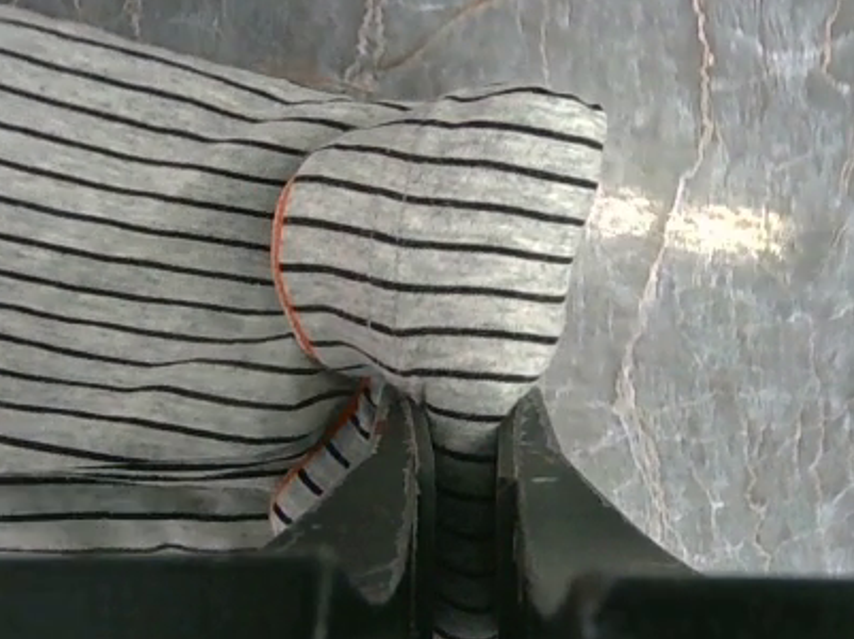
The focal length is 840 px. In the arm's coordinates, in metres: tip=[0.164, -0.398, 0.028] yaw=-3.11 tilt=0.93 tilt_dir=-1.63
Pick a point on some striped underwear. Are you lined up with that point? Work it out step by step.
Striped underwear: pixel (118, 286)
Where the gripper would land if lowered straight down: (463, 399)
Gap right in the image ≈ -0.063 m
Gap up in the image ≈ 0.021 m
Image right, in the arm's axes = (cos(yaw), sin(yaw)) = (cos(-3.11), sin(-3.11)) = (-1.000, -0.032)
Image up, in the arm's axes = (-sin(yaw), cos(yaw)) = (0.032, -1.000)
Move = gap right × image right + gap up × image up = -0.063 × (-1.000, -0.032) + 0.021 × (0.032, -1.000) = (0.064, -0.019) m
Goal = tip + move = (0.164, -0.398) + (0.064, -0.019) = (0.228, -0.417) m
Distance to move = √(0.064² + (-0.019)²) = 0.067 m
Lined up (within 0.02 m)? 0.067 ≥ 0.02, so no
